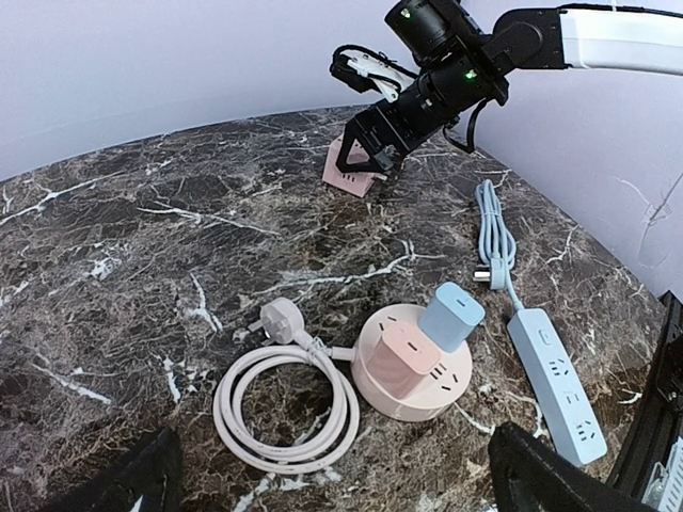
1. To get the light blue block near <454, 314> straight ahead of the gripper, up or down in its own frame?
down
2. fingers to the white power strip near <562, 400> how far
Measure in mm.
287
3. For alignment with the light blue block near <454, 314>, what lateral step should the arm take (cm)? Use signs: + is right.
8.9
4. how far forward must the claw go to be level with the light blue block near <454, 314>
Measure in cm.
16.5
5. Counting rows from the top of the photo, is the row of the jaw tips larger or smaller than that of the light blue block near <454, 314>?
larger
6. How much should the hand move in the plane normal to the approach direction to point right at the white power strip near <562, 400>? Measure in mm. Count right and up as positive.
(208, -144)
